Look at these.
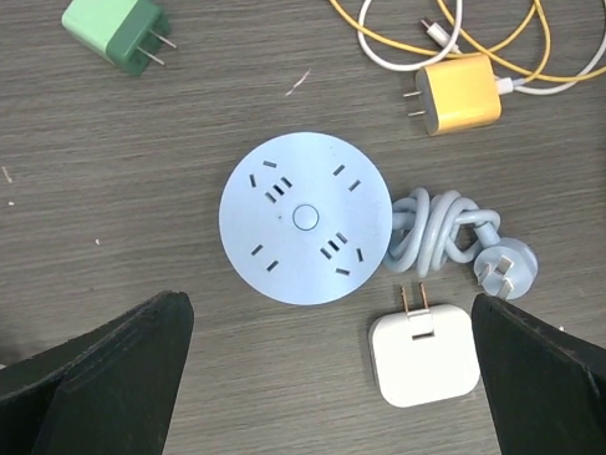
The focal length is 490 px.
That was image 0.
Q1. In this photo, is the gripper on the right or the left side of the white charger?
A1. Left

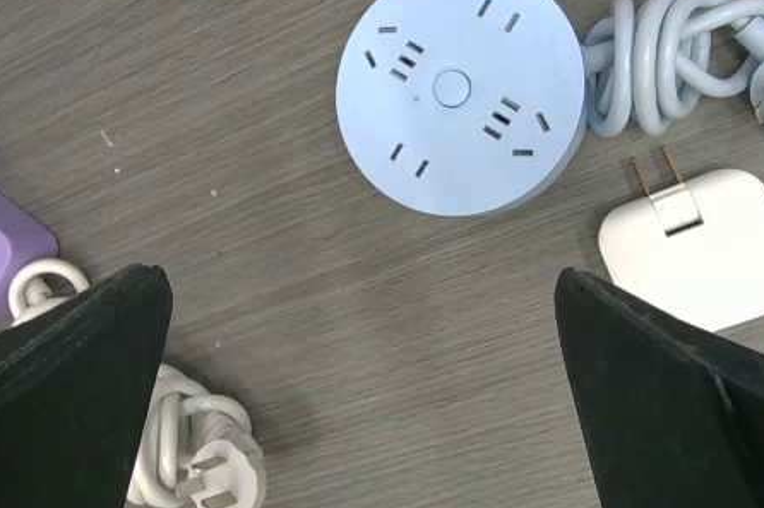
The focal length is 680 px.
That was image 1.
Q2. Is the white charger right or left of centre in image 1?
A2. Right

